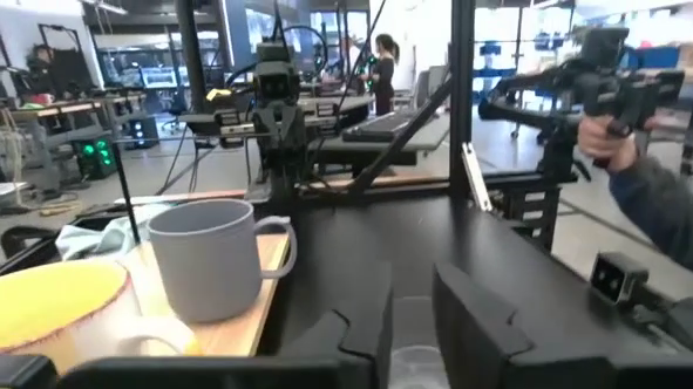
Input: Which is positioned closer to the gripper's fingertips, the white handle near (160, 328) or the wooden board near (228, 338)?
Output: The white handle.
Input: so is the mug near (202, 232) within 60 centimeters of the fingertips in a straight line or what? Write 1 for yes and 0 for no.
Output: 1
